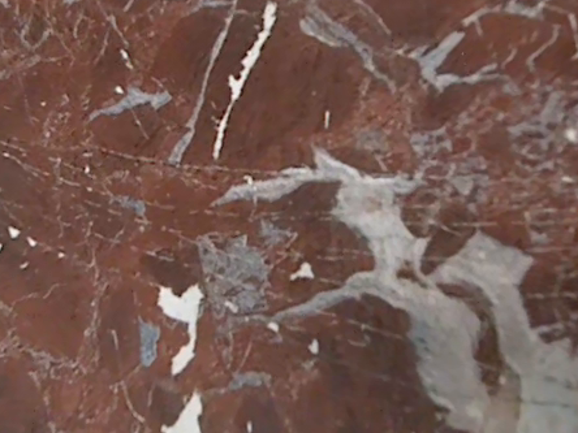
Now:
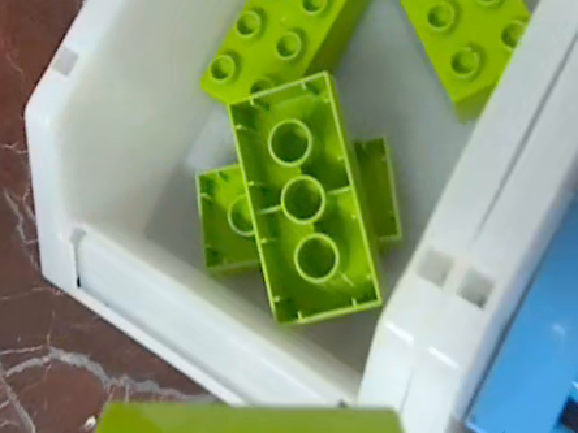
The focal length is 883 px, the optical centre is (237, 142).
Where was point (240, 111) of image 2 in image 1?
out of view
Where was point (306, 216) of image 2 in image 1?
out of view
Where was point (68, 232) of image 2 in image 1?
out of view
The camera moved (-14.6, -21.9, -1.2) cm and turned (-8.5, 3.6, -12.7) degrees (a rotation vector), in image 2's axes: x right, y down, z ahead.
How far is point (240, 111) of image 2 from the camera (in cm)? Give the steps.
In image 1: out of view, so can't triangulate
Depth by eye ~ 26.6 cm
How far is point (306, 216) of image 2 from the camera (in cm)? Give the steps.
In image 1: out of view, so can't triangulate
Depth by eye ~ 26.2 cm
